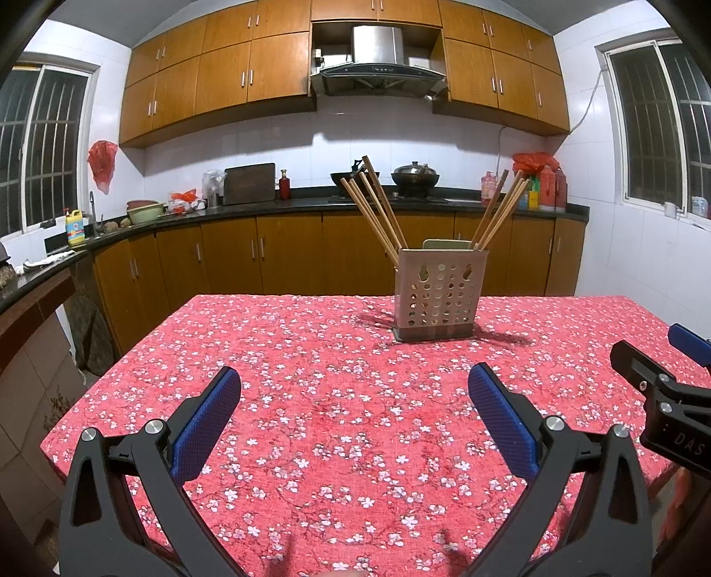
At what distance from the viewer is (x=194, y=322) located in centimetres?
44.6

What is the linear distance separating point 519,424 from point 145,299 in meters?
1.856

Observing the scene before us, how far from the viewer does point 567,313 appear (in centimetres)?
46.8

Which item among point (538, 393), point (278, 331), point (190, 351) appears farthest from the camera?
point (278, 331)

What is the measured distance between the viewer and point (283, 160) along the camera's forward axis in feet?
6.050

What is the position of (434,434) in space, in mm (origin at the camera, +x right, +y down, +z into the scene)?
(79, 145, 235)

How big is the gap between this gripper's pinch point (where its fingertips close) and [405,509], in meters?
0.148

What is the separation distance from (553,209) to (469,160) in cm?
77.3

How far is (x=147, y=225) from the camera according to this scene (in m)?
1.349

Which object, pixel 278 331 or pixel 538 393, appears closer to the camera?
pixel 538 393

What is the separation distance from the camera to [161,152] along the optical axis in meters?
1.738

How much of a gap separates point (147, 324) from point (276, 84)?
171.0cm

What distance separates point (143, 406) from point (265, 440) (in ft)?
0.564

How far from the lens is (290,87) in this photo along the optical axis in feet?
4.398

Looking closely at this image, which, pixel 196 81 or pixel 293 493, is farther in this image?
pixel 196 81

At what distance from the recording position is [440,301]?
0.384 m

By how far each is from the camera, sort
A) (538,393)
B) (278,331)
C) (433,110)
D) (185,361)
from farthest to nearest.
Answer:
(433,110), (278,331), (185,361), (538,393)

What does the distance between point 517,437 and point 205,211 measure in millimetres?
1968

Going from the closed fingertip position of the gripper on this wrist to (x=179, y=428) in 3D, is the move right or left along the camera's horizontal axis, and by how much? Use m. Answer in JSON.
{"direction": "left", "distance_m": 0.056}

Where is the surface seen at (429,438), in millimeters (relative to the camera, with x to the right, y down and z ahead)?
(73, 146, 232)

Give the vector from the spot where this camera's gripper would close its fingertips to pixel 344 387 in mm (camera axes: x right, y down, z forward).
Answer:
(-12, 83, 180)

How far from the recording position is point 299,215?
4.718 ft

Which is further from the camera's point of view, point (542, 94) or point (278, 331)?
point (542, 94)

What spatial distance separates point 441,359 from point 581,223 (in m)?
1.997

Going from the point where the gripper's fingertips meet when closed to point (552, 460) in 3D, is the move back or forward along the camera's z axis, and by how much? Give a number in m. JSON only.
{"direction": "back", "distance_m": 0.083}

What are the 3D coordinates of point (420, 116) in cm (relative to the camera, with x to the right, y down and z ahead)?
(49.6, -130.5, 175.0)

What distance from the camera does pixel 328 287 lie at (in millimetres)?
1590
